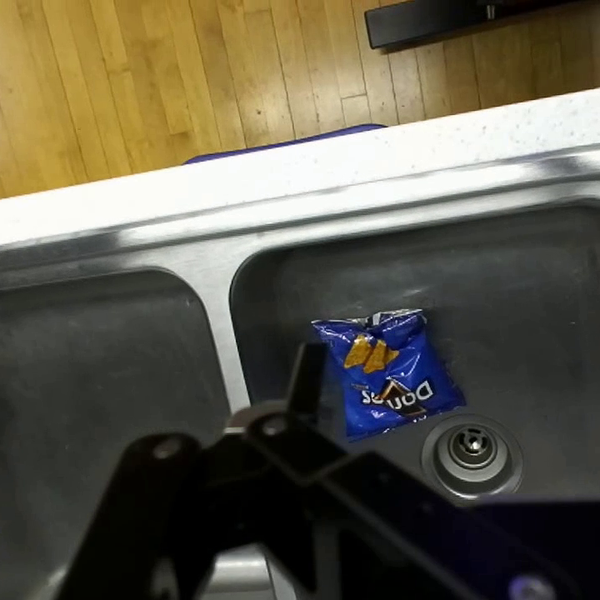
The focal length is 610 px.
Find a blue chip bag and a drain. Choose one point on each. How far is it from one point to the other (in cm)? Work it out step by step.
Blue chip bag: pixel (398, 388), depth ~ 61.9 cm
Drain: pixel (472, 459), depth ~ 70.5 cm
Difference in the image plane ~ 13.0 cm
Depth difference = 70.5 - 61.9 = 8.6 cm
Total distance = sqrt(difference in the image plane**2 + depth difference**2) = sqrt(13.0**2 + 8.6**2) = 15.6 cm
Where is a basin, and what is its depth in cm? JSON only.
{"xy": [39, 348], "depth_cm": 72.6}
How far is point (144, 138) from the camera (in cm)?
141.4
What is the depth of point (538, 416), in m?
0.652
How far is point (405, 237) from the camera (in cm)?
62.3
